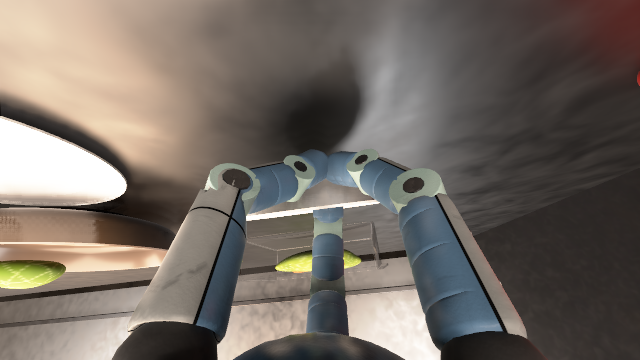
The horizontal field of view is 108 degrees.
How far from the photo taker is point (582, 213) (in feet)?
2.942

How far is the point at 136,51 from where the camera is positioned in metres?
0.114

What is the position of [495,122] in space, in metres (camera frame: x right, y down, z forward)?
(0.148, -0.049, 0.199)

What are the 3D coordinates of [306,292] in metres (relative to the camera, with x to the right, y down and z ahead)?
(-0.093, 0.772, 1.611)

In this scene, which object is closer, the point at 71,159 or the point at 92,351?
the point at 71,159

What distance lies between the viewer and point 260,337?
5.117ft

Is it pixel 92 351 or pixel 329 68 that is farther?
pixel 92 351

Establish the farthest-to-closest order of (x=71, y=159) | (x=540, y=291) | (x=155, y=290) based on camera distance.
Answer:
(x=540, y=291) → (x=71, y=159) → (x=155, y=290)

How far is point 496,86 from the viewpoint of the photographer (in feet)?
0.521

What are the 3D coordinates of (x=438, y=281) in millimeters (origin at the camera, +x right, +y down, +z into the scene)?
(28, 24, 55)

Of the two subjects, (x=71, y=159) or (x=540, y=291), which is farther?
(x=540, y=291)

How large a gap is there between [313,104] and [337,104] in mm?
17

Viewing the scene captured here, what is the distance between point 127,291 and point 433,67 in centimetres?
254.0

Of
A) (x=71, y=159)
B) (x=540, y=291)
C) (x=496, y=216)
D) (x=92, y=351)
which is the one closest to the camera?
(x=71, y=159)

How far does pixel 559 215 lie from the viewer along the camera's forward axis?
2.982ft

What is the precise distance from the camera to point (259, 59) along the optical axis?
0.124 metres

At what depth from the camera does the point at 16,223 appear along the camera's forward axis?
21.2cm

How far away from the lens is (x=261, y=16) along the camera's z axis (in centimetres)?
10.4

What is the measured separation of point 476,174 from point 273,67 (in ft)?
0.964

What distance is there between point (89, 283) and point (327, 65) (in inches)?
67.54

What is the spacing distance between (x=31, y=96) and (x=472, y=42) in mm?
245

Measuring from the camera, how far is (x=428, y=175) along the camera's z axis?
80mm

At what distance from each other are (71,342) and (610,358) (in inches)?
121.33
